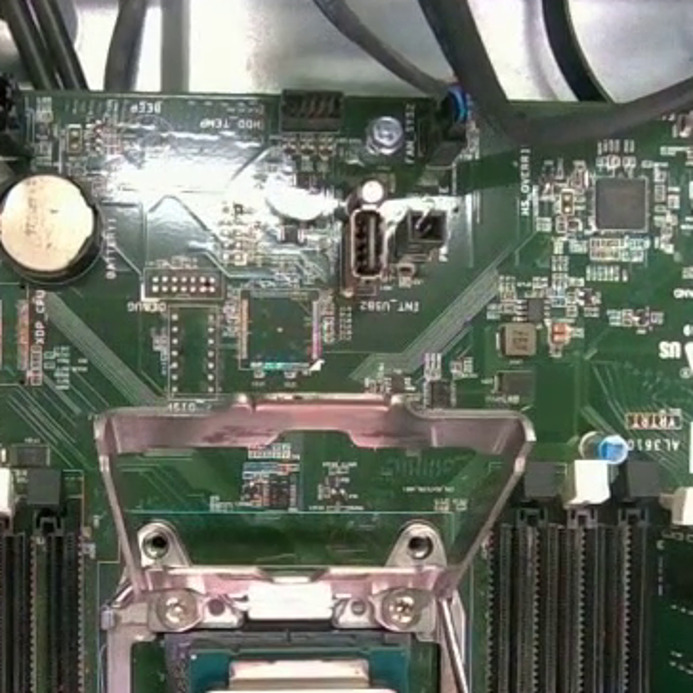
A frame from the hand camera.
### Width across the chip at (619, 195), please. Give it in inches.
0.4in

